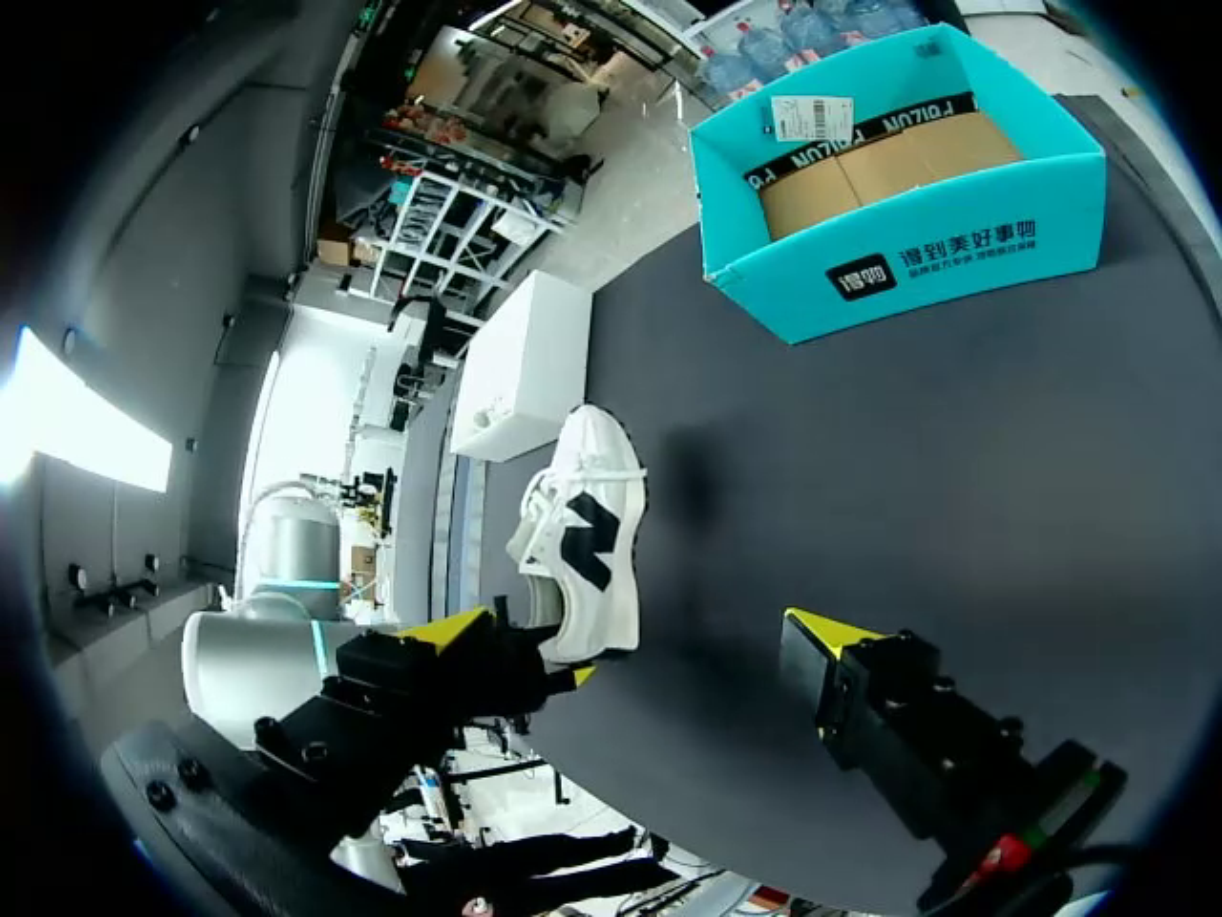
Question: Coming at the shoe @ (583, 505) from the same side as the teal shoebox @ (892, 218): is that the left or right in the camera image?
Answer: Right.

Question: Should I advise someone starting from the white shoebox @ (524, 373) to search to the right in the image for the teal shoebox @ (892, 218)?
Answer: Yes.

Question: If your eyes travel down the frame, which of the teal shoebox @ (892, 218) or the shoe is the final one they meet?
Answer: The shoe.

